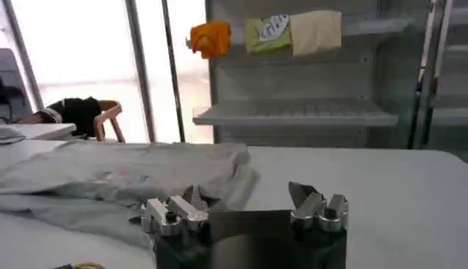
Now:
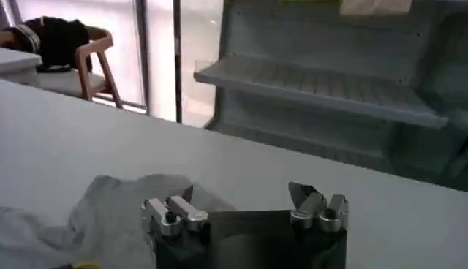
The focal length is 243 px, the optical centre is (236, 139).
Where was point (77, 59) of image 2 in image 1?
[95, 126]
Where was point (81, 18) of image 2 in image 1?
[94, 95]
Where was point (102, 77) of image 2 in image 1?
[115, 138]
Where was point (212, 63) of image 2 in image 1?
[206, 109]
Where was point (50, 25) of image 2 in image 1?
[69, 105]
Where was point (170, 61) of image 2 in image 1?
[172, 116]
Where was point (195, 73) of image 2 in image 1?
[194, 118]
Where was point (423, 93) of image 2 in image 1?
[381, 102]
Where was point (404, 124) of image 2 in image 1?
[376, 131]
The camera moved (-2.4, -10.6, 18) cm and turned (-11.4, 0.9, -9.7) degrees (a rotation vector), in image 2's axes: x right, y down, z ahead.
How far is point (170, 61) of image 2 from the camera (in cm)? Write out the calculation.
In image 1: (172, 116)
Lens distortion: small
Corrected for the turn = (172, 116) rotated by (11.4, -0.9, 9.7) degrees = (174, 54)
Disparity in y = 54 - 61 = -7 px, too small to triangulate
Estimated depth ≈ 167.7 cm
